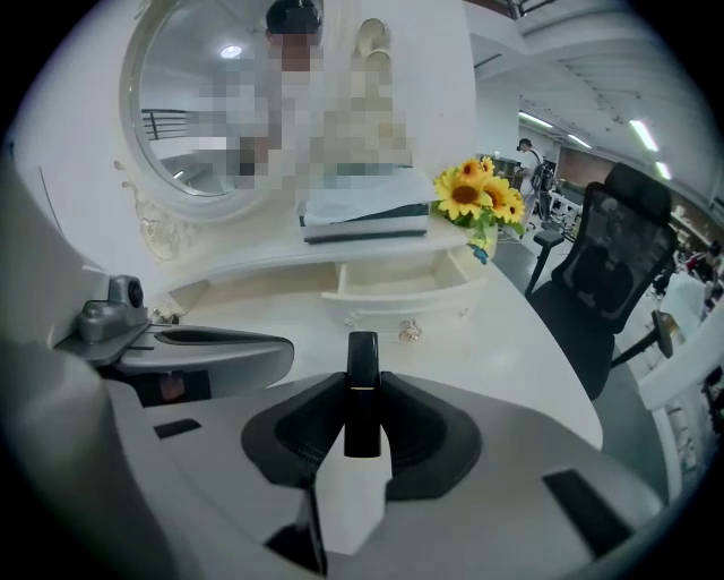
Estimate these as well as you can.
1. Which one is deeper in the image, the spot at pixel (x=242, y=343) or the spot at pixel (x=482, y=161)?
the spot at pixel (x=482, y=161)
2. If I'm looking through this camera, how far away is the spot at pixel (x=268, y=207)?
around 26.6 cm
3. Would you say the spot at pixel (x=249, y=207) lies more than 13 cm from where the camera is?
yep
4. I want to know how far the spot at pixel (x=344, y=266) is from the camera.
around 20.8 cm
5. From the camera's point of view, is the spot at pixel (x=256, y=384) more than 5 cm away?
yep
6. What's the straight distance from the spot at pixel (x=256, y=384) over to the spot at pixel (x=242, y=343)?
around 2.7 cm
7. How far is it from the spot at pixel (x=249, y=207) over to the spot at pixel (x=482, y=161)?
around 40.2 cm
